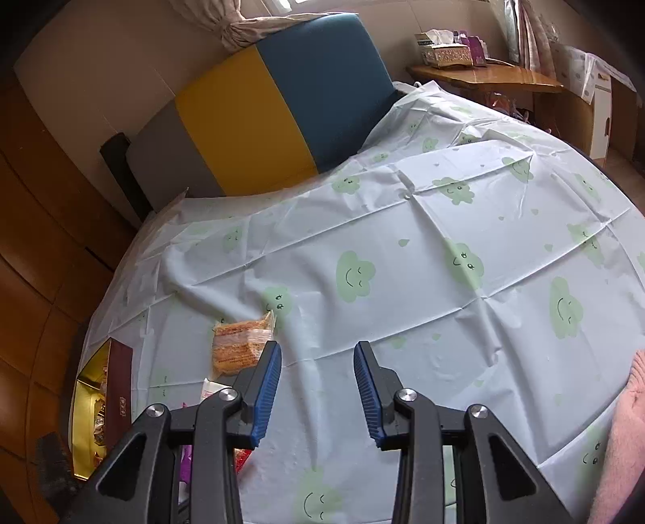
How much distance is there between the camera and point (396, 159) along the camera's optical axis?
1.692ft

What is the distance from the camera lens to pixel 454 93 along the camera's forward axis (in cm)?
51.2

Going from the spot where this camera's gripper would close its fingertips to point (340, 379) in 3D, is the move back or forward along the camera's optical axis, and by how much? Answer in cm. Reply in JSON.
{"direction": "forward", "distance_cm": 7.9}

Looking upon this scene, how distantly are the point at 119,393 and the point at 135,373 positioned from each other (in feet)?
0.18

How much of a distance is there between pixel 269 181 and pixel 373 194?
0.64 meters

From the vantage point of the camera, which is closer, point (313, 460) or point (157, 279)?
point (313, 460)

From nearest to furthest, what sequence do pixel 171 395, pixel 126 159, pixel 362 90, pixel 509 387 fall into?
pixel 509 387, pixel 171 395, pixel 362 90, pixel 126 159

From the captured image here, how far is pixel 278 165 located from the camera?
2.669 feet

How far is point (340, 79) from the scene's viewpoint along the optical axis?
60.3 centimetres

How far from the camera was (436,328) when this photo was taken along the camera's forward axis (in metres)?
0.20

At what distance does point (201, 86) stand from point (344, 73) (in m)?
0.50

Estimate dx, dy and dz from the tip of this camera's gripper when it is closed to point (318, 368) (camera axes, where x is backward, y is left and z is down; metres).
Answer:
(-0.094, -0.001, 0.045)

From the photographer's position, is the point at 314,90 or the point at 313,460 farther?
the point at 314,90

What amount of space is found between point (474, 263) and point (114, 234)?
1.65 m

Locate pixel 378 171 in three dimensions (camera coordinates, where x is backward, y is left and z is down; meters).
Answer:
(-0.352, -0.096, -0.172)

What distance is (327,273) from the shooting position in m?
0.28

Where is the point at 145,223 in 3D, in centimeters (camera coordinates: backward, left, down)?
(-86.8, 74.4, -24.9)

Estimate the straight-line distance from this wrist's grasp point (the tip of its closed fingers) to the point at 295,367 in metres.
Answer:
0.12

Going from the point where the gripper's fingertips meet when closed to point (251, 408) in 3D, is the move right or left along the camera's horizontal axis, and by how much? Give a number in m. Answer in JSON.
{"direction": "left", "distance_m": 0.022}

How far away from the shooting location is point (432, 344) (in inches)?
7.56

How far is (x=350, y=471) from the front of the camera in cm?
15.4

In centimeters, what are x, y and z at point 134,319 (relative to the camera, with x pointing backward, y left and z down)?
(-41.8, 38.7, 8.0)

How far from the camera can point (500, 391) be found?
0.14 metres

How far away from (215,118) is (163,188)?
38.4cm

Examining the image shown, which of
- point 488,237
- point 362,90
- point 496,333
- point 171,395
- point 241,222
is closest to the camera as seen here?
point 496,333

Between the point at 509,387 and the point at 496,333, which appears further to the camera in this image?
the point at 496,333

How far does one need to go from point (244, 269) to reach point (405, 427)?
1.030ft
